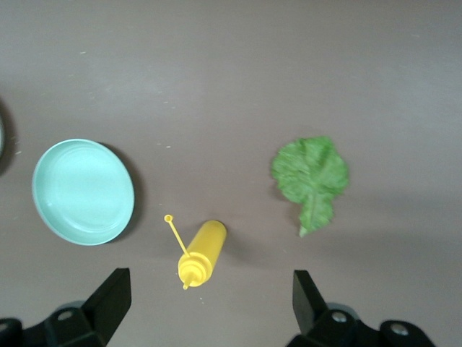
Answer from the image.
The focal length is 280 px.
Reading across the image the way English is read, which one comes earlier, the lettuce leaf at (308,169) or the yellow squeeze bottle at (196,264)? The yellow squeeze bottle.
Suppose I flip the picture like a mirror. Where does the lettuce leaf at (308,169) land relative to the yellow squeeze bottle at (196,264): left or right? Left.
